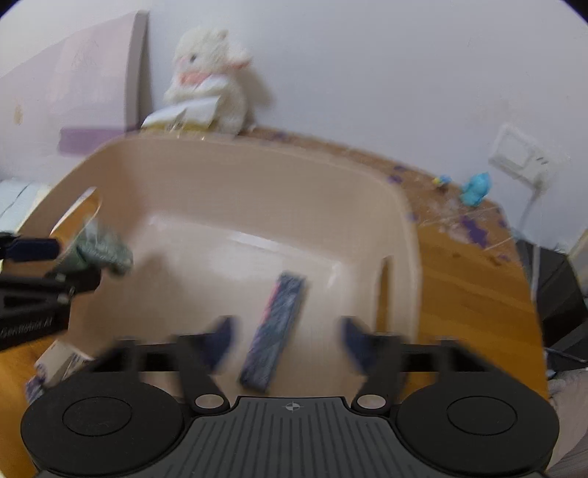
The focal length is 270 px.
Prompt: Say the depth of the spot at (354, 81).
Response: 0.417 m

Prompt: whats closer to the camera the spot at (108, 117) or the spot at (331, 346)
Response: the spot at (331, 346)

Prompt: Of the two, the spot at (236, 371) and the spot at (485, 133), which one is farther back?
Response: the spot at (485, 133)

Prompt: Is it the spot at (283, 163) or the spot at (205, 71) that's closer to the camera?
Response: the spot at (283, 163)

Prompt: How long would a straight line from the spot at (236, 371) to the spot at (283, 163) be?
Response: 0.186 m

